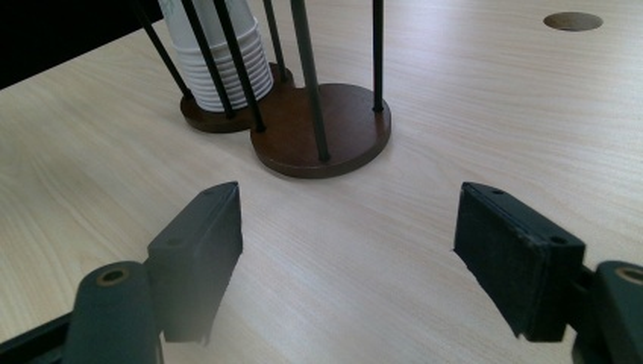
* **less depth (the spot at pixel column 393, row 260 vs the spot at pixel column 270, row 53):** spot at pixel column 393, row 260
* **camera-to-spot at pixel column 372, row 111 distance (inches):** 9.8
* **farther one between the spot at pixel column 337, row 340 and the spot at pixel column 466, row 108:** spot at pixel column 466, row 108
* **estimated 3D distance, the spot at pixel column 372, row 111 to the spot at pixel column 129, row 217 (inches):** 7.4
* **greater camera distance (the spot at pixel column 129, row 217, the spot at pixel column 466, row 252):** spot at pixel column 129, row 217
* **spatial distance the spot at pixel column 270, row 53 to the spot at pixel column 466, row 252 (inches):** 13.5
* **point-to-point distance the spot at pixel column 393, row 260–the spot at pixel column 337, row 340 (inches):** 1.9
